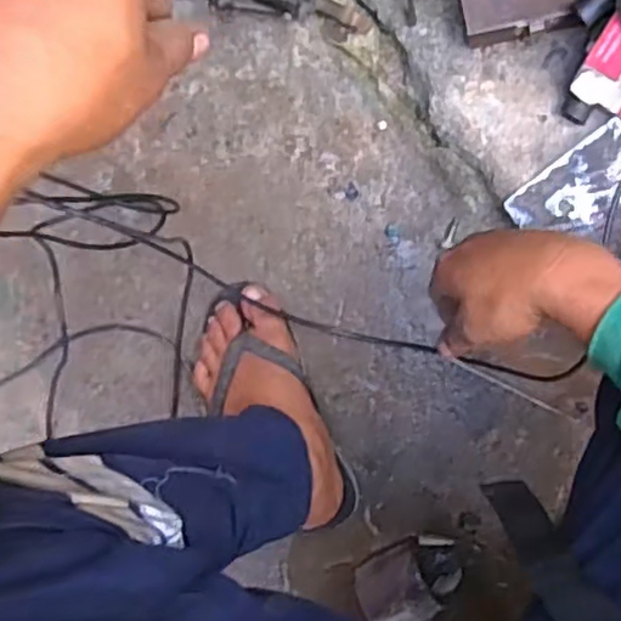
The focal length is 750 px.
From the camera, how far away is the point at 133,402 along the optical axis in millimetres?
844

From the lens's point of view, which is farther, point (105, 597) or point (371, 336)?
point (371, 336)

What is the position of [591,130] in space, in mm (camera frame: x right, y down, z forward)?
(256, -165, 634)

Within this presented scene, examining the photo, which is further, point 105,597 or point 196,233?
point 196,233

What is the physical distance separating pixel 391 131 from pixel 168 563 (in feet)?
1.549

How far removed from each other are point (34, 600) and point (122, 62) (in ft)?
0.729

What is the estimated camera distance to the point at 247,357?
2.457 feet

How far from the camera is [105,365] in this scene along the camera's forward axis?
0.840m

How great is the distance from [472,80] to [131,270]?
397mm

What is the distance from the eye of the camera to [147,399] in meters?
0.841

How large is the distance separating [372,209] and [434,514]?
313 mm

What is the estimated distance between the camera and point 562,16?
59.5 cm

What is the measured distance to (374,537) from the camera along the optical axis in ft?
2.585

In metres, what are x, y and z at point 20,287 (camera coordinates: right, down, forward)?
(-0.287, -0.029, 0.863)

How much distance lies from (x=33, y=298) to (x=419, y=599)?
502 mm

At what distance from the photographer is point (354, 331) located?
76.4 cm

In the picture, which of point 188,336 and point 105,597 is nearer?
point 105,597

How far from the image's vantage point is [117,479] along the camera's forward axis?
457 mm

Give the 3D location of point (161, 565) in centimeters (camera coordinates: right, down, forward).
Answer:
(-6.7, 12.3, 40.0)

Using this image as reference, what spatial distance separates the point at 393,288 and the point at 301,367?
4.77 inches

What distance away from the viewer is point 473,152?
2.250ft
